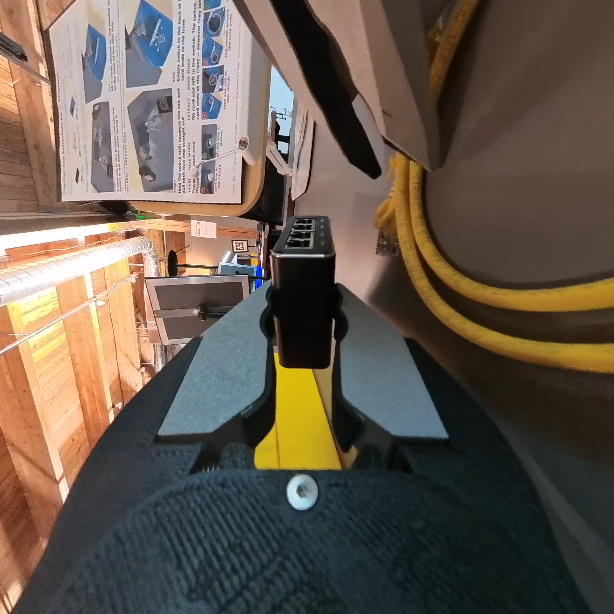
- I'd like the distance from the camera to the spot at pixel (568, 536).
- 6.5 cm.
- Quick one: depth of the spot at pixel (38, 208)?
- 328.8 cm.
- Along the viewing direction, how far away is the spot at pixel (320, 33)?
- 11.7 cm.
- What distance separates the spot at pixel (262, 164) from the camera?
- 32.3 cm.
- the depth at the spot at pixel (201, 228)?
- 479.8 cm.
- What distance is the spot at pixel (536, 393) from the camera at?
- 7.3 cm.
